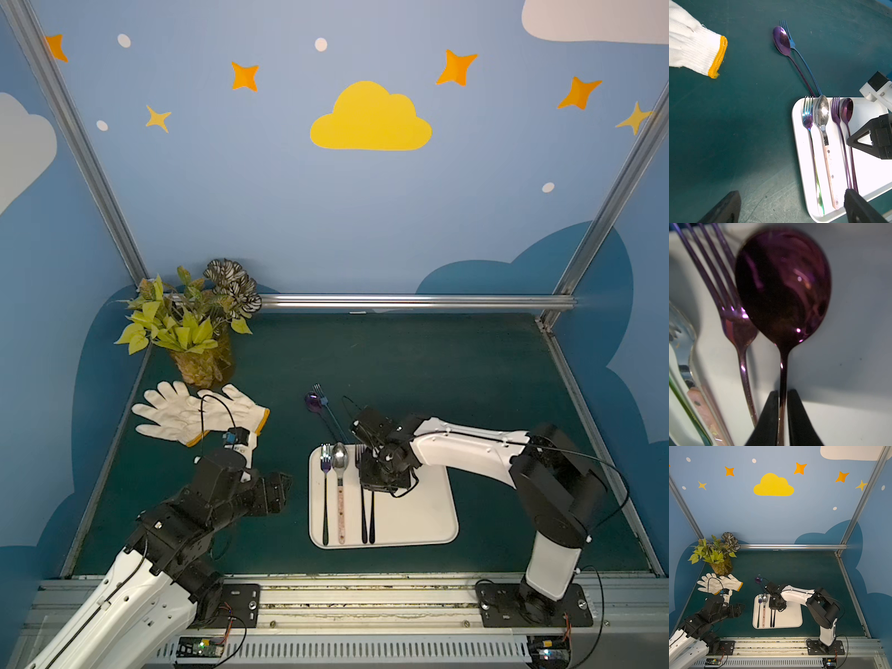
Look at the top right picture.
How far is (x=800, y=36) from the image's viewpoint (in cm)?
30.3

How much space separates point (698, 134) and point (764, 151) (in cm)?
9.9

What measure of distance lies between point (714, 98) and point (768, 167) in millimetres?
137

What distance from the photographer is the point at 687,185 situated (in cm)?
17.6

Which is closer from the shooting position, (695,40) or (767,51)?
(695,40)

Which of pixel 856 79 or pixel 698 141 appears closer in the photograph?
pixel 698 141

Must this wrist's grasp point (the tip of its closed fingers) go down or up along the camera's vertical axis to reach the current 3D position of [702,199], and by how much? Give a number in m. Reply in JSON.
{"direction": "down", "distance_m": 0.057}

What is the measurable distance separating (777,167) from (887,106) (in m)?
0.220

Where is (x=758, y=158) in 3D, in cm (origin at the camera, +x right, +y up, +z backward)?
(-3.6, -7.3, -20.9)

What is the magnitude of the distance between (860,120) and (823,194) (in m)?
0.189

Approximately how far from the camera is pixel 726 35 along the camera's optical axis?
24.7cm

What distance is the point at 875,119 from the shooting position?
0.675ft

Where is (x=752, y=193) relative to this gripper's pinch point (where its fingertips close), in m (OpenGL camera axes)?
(-0.053, -0.064, -0.101)

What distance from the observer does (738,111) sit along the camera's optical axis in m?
0.218

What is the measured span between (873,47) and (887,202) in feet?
1.397

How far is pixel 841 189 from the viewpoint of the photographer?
0.769 ft

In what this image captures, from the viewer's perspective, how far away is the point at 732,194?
0.288 feet

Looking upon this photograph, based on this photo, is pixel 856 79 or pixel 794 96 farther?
pixel 856 79

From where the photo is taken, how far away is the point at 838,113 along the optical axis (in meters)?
0.272

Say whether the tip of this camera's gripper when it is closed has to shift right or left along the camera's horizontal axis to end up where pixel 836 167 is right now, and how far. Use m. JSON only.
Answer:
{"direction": "right", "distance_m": 0.105}

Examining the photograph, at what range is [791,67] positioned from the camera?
27.3 cm

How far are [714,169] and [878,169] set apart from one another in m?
0.348

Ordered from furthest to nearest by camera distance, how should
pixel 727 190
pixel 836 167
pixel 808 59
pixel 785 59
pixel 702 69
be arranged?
pixel 808 59 → pixel 785 59 → pixel 836 167 → pixel 702 69 → pixel 727 190

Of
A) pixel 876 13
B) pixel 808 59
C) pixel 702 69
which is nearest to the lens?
pixel 702 69

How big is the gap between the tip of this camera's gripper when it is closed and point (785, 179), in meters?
0.132

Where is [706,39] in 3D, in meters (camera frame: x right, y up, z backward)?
(-0.117, 0.108, -0.219)

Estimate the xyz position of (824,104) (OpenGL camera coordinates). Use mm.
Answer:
(89, 14, -243)
